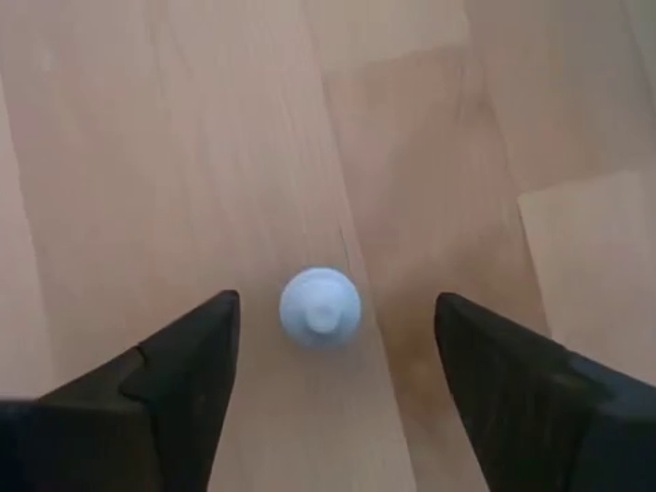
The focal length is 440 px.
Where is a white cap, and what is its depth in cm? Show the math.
Pixel: (319, 308)
Edge pixels: (321, 267), (321, 347)
Apparent span = 347 - 267 = 80 px
Physical span ≈ 1.7 cm
Depth = focal length × physical span / apparent span = 440 × 1.7 / 80 = 9.3 cm
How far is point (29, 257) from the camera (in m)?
0.126
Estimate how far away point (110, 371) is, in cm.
6.6
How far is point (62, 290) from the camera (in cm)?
12.5
